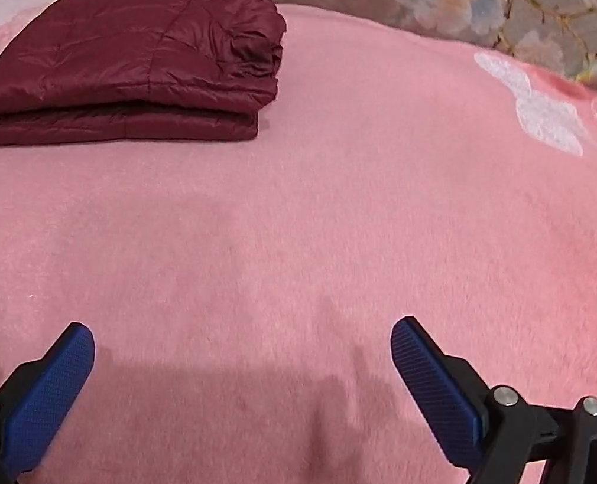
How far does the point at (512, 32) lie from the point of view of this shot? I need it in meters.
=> about 0.479 meters
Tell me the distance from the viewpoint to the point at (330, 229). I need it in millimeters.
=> about 206 millimeters
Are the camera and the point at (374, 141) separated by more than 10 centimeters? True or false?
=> true
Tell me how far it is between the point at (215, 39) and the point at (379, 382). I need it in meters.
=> about 0.266 meters
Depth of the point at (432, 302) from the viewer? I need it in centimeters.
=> about 17.9 centimeters
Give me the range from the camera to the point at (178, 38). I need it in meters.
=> about 0.243 meters
